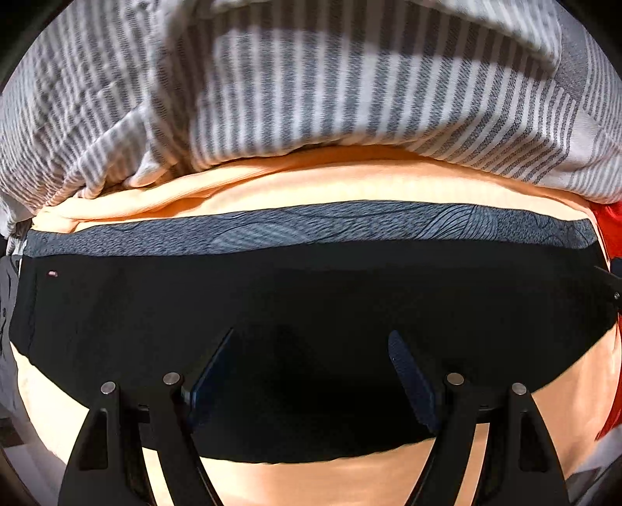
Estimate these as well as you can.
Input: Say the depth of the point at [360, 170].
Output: 226mm
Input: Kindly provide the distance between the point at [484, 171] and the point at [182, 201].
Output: 350mm
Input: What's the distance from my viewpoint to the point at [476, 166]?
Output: 209mm
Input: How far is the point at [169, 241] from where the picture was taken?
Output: 210mm
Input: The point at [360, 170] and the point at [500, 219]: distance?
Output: 161mm
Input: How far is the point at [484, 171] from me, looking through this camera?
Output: 220mm
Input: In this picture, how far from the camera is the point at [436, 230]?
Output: 201mm
